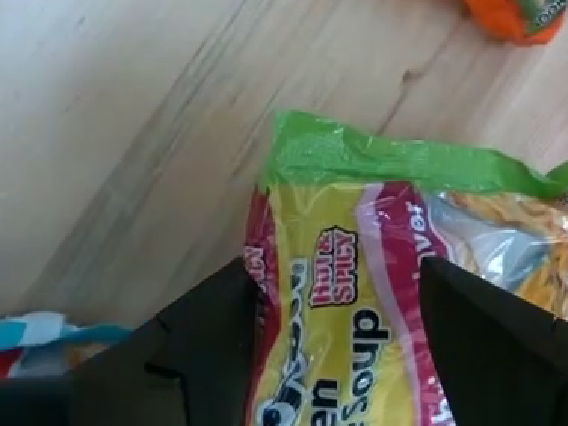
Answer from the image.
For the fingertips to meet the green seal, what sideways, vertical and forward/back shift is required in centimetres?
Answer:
right: 2.0 centimeters / up: 1.9 centimeters / forward: 2.4 centimeters
